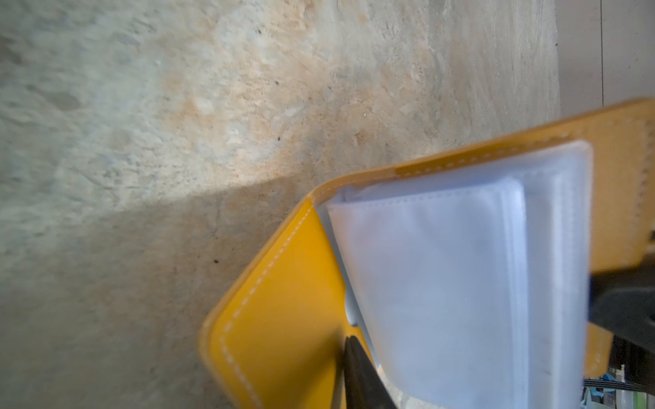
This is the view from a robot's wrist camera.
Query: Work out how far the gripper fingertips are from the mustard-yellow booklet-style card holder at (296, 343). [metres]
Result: 0.031 m
